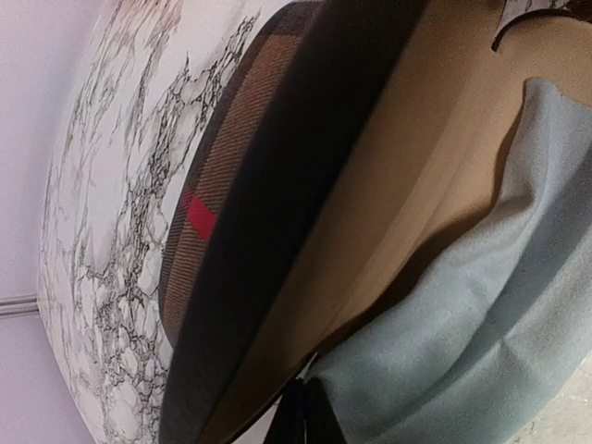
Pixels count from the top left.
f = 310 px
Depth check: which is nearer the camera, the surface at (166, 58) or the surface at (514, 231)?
The surface at (514, 231)
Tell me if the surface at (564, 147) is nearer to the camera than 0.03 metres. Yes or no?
No
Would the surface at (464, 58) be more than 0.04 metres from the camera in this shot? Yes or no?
Yes
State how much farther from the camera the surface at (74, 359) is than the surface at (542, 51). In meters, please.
Approximately 0.248 metres
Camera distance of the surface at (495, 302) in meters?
Approximately 0.079 metres
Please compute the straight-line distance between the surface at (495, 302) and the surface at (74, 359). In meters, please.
Approximately 0.453 metres
